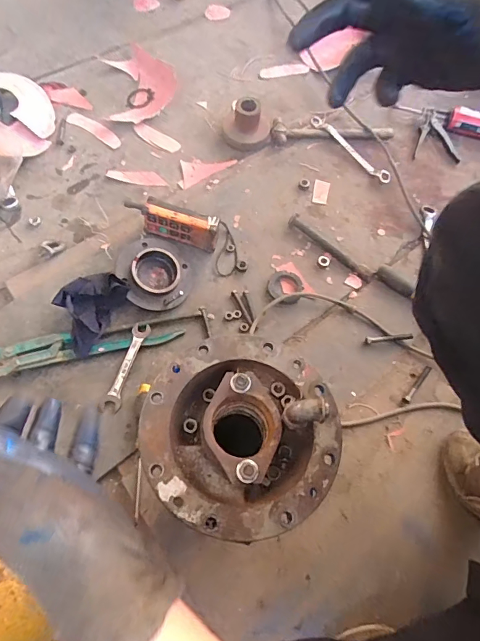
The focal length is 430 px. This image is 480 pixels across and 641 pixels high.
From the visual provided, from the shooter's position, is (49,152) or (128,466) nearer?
(128,466)

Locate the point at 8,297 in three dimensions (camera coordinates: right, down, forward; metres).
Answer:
(-0.460, -0.045, 0.843)

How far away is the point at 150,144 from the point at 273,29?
1.883ft

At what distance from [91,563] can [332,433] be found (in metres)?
0.366

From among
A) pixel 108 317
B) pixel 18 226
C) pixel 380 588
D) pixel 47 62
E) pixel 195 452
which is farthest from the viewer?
pixel 47 62

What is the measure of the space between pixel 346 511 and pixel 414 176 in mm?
798

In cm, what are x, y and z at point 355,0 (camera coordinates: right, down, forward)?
(9.5, -26.4, 36.0)

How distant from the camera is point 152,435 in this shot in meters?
0.503

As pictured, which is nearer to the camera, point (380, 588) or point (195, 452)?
point (195, 452)

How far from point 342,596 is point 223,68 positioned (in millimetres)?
1244

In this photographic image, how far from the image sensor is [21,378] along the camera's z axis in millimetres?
772

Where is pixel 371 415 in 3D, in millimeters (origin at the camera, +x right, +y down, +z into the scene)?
(247, 180, 801)

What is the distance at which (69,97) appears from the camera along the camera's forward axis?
3.529 feet

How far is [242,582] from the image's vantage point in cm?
67.5

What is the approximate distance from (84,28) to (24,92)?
0.327 meters

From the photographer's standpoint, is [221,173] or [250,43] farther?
[250,43]

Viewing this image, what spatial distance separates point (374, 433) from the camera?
788mm

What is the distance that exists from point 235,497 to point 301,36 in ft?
1.542

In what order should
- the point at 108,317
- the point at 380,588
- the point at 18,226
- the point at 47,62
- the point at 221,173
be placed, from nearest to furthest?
the point at 380,588 → the point at 108,317 → the point at 18,226 → the point at 221,173 → the point at 47,62

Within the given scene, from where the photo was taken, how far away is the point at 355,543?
0.709 meters

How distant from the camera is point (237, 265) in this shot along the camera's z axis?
90.5cm

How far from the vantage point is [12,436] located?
0.754ft

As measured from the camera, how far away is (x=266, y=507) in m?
0.481
